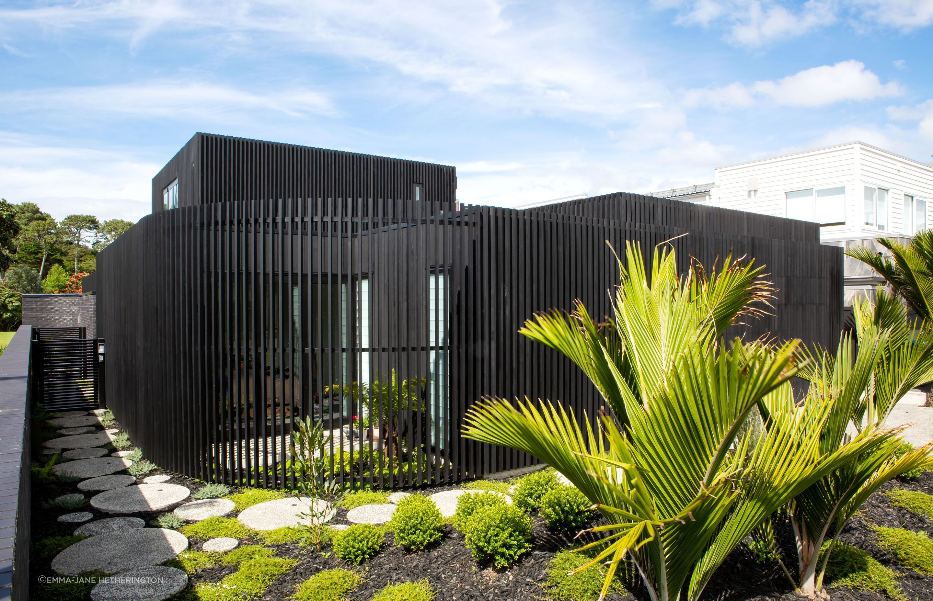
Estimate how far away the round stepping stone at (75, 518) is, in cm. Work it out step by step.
Edge pixels: (57, 518), (93, 516)
Real size ~ 33.3 cm
Size in pixels = sqrt((93 - 57)**2 + (518 - 516)**2) = 36 px
Focal length ~ 560 px
Depth = focal length * real size / size in pixels = 560 * 33.3 / 36 = 518.0 cm
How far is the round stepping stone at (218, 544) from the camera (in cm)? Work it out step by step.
Edge pixels: (202, 546), (239, 542)
Real size ~ 29.4 cm
Size in pixels = sqrt((239 - 202)**2 + (546 - 542)**2) = 37 px
Depth = focal length * real size / size in pixels = 560 * 29.4 / 37 = 445.0 cm
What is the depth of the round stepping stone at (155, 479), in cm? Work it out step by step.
Edge pixels: (142, 480), (171, 478)
Real size ~ 32.2 cm
Size in pixels = sqrt((171 - 142)**2 + (480 - 478)**2) = 29 px
Depth = focal length * real size / size in pixels = 560 * 32.2 / 29 = 621.8 cm
